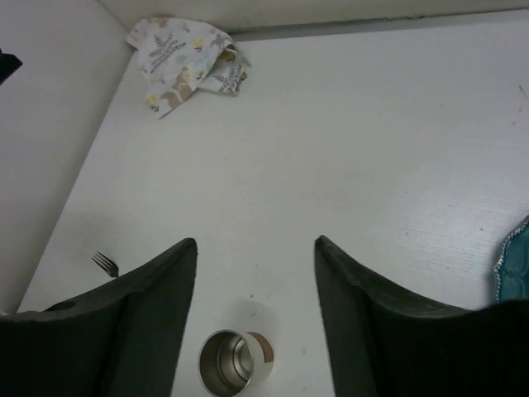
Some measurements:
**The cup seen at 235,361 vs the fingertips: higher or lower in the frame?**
lower

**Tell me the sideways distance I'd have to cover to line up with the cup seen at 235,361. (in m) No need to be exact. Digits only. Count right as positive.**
-0.04

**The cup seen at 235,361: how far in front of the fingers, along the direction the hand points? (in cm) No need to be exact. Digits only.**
4

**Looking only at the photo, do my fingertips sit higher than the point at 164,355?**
yes

